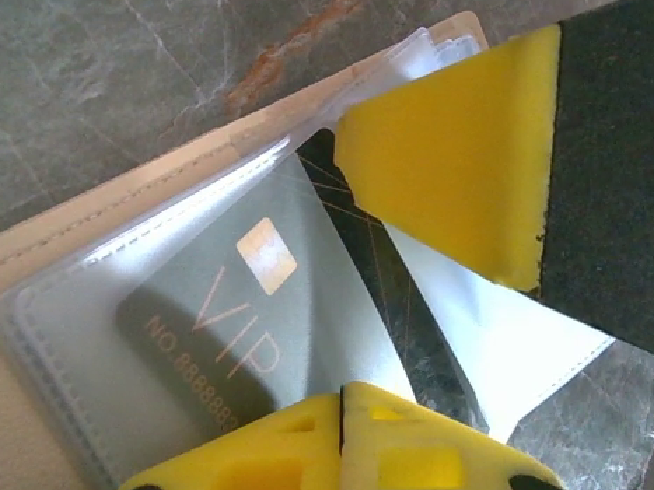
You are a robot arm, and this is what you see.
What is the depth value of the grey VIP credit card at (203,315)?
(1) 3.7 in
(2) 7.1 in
1
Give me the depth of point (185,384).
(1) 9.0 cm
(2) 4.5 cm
1
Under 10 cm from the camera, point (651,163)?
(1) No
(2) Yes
2
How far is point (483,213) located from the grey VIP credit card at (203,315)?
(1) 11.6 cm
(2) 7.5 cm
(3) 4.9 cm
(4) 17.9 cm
3
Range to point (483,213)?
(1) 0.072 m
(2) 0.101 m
1
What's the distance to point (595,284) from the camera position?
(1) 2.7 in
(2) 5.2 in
1
